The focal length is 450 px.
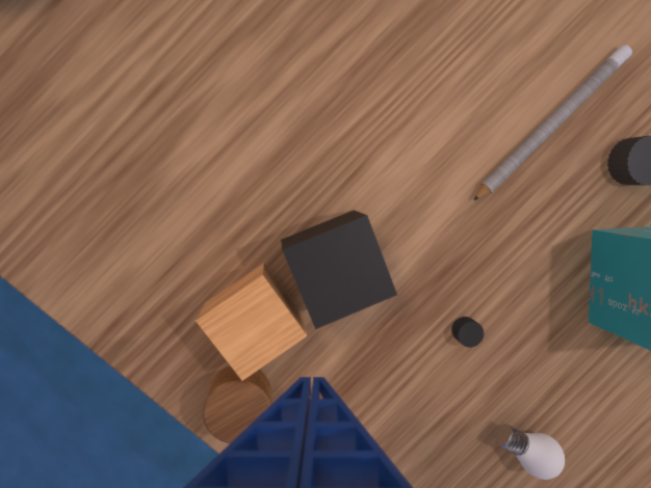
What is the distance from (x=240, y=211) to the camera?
0.972ft

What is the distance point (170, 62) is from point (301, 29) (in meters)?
0.09

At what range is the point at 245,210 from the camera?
29.7cm

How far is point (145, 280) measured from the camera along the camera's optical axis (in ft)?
0.97

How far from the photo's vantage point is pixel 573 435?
0.35 meters

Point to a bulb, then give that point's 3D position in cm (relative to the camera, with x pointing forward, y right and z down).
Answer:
[532,451], at (31.9, 14.8, 14.8)

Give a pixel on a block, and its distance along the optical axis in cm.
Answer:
[338,268], 26.3 cm

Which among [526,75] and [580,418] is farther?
[580,418]

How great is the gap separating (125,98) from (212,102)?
0.175 ft

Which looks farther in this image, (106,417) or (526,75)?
(106,417)

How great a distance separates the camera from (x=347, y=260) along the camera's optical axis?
0.26m

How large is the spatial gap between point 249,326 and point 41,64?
0.665ft

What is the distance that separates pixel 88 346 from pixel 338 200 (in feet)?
0.63

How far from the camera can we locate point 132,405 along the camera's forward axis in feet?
2.94

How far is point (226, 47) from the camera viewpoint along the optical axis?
0.28 metres

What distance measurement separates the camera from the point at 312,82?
29.0 centimetres

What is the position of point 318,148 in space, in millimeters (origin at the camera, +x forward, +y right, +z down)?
(296, -4, -63)

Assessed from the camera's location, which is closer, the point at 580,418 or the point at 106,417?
the point at 580,418

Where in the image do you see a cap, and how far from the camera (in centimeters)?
(467, 331), 31.4 centimeters

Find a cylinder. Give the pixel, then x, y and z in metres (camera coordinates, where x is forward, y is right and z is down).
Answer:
(235, 403), at (0.285, -0.057, 0.102)

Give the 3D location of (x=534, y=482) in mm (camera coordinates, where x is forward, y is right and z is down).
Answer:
(352, 164, 188)

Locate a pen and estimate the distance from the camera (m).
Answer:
[554, 120], 0.303 m
